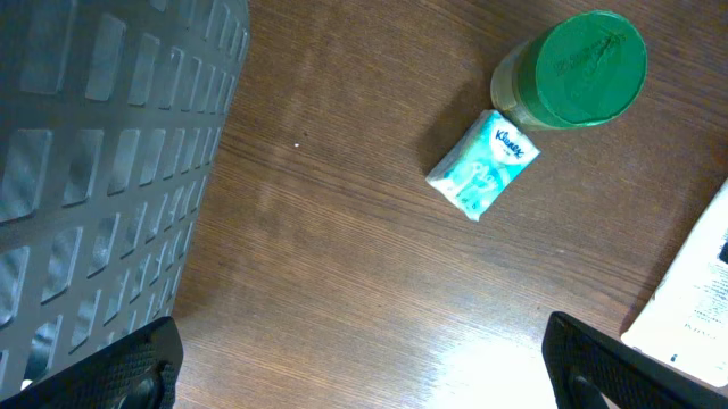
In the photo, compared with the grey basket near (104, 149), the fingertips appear lower.
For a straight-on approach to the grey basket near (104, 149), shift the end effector 3.5 inches to the left and 1.3 inches up.
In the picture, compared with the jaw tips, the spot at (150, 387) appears lower.
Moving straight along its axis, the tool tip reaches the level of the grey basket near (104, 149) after 2.0 inches.
